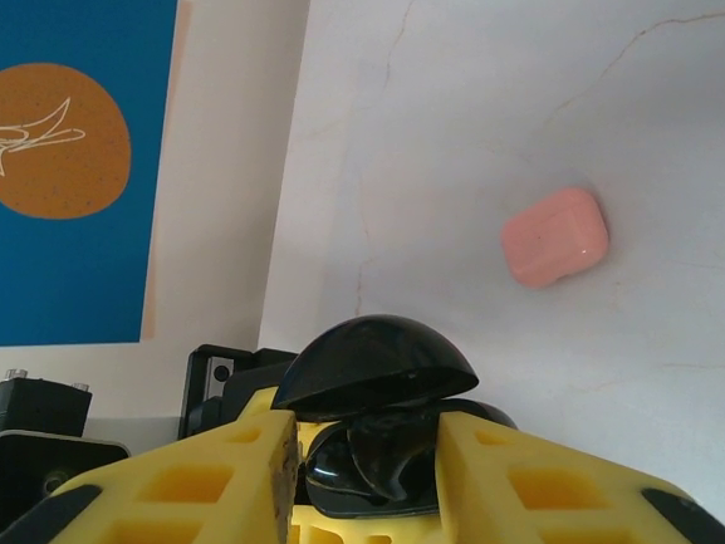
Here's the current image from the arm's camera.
[INFO] grip width for the pale pink closed case at (x=556, y=236) (mm): 58
[INFO] far object the lid at (x=377, y=357) vs the pale pink closed case at (x=556, y=236): pale pink closed case
